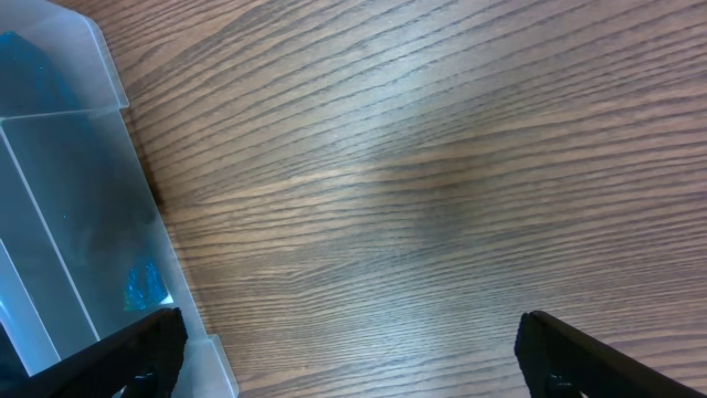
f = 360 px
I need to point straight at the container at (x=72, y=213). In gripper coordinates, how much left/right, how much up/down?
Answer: Go 7.2 inches to the left and 1.4 inches down.
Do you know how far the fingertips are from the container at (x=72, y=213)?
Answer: It measures 9.0 inches.
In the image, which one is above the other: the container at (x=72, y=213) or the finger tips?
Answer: In the image, the container at (x=72, y=213) is above the finger tips.
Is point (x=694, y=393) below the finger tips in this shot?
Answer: Yes.
